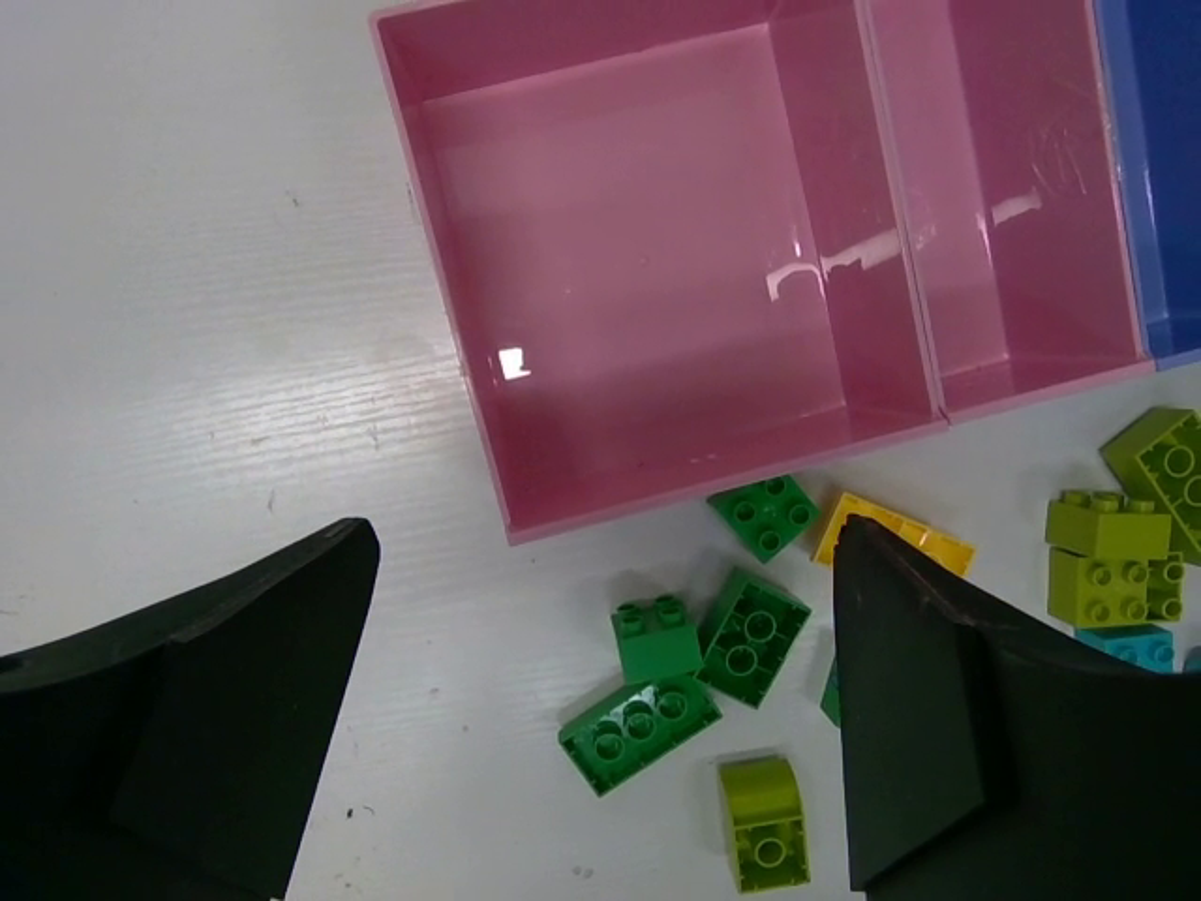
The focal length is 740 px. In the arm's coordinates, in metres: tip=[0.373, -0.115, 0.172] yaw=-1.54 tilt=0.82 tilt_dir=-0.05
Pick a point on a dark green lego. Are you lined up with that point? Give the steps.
Dark green lego: at (770, 515)
Where the gripper would land if lowered vertically: (553, 473)
Error right in the picture: about 0.087 m
Error up in the picture: about -0.016 m
Picture right, in the arm's axes = (cos(yaw), sin(yaw)) = (cos(-1.54), sin(-1.54)) = (0.031, -1.000)
Picture up, in the arm's axes = (-sin(yaw), cos(yaw)) = (1.000, 0.031)
Move = error right * picture right + error up * picture up = 0.087 * (0.031, -1.000) + (-0.016) * (1.000, 0.031) = (-0.013, -0.087) m
Target = tip + move = (0.373, -0.115) + (-0.013, -0.087) = (0.360, -0.202) m
Distance to move = sqrt((-0.013)^2 + (-0.087)^2) = 0.088 m
Lined up (within 0.02 m)? 0.088 >= 0.02, so no
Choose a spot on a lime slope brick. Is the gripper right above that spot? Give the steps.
Lime slope brick: at (764, 811)
Where the gripper would land if lowered vertically: (553, 473)
Error right in the picture: about 0.089 m
Error up in the picture: about -0.142 m
Picture right, in the arm's axes = (cos(yaw), sin(yaw)) = (cos(-1.54), sin(-1.54)) = (0.031, -1.000)
Picture up, in the arm's axes = (-sin(yaw), cos(yaw)) = (1.000, 0.031)
Move = error right * picture right + error up * picture up = 0.089 * (0.031, -1.000) + (-0.142) * (1.000, 0.031) = (-0.139, -0.093) m
Target = tip + move = (0.373, -0.115) + (-0.139, -0.093) = (0.234, -0.208) m
Distance to move = sqrt((-0.139)^2 + (-0.093)^2) = 0.167 m
Lined up (within 0.02 m)? 0.167 >= 0.02, so no
